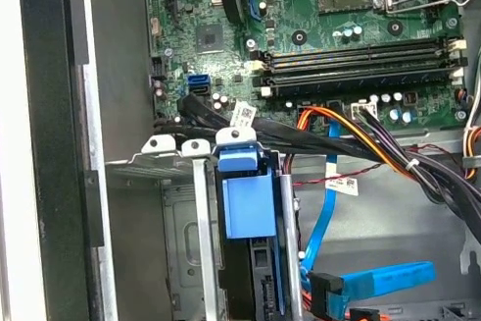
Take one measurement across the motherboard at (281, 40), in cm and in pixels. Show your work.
Real span ≈ 23.8 cm
Endpoints: (151, 40), (463, 40)
Span in pixels = 463 - 151 = 312 px
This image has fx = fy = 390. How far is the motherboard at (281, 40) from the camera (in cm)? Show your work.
Distance from the camera = focal length · real span / span in pixels = 390 · 23.8 / 312 = 29.8 cm
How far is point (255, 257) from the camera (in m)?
0.17
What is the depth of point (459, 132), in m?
0.30
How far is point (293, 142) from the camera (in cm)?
24.4
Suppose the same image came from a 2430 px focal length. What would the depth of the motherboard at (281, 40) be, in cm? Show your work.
Distance from the camera = focal length · real span / span in pixels = 2430 · 23.8 / 312 = 185.4 cm
